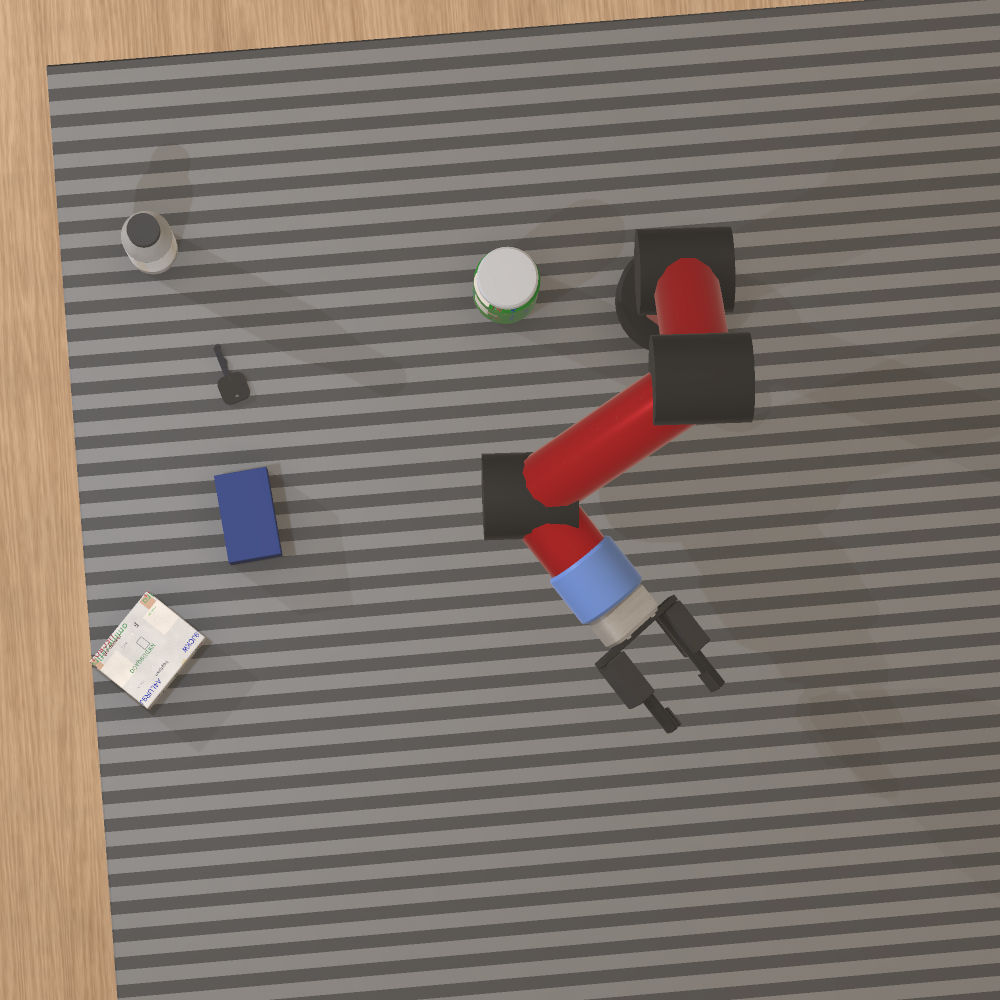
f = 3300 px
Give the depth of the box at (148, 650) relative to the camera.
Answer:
about 3.1 metres
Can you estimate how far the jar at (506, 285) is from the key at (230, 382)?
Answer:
about 0.3 metres
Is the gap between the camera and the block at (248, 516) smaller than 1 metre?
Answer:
no
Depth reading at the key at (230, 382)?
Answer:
about 3.1 metres
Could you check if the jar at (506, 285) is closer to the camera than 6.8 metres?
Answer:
yes
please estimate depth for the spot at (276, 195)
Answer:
about 3.1 metres
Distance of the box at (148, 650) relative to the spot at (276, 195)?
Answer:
about 0.4 metres
